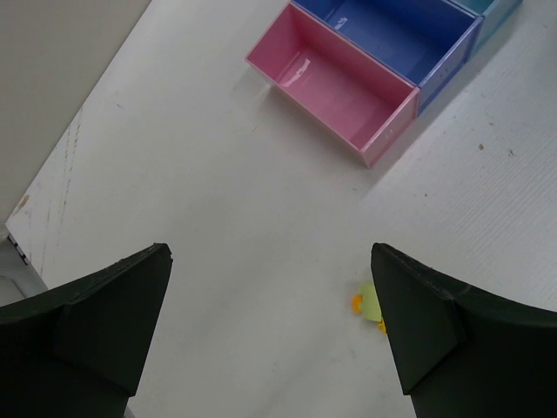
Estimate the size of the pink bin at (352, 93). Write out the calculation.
Actual size ≈ 17.5 cm
Edge pixels: (273, 23), (400, 133)
Size in pixels = √((400 - 273)² + (133 - 23)²) = 168 px
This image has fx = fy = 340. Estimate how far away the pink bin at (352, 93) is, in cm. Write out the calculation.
Depth = focal length × actual size / size in pixels = 340 × 17.5 / 168 = 35.4 cm
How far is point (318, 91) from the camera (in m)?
0.399
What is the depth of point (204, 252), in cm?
43.7
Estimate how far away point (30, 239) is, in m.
0.549
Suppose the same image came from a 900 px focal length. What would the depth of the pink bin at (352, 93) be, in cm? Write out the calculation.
Depth = focal length × actual size / size in pixels = 900 × 17.5 / 168 = 93.8 cm
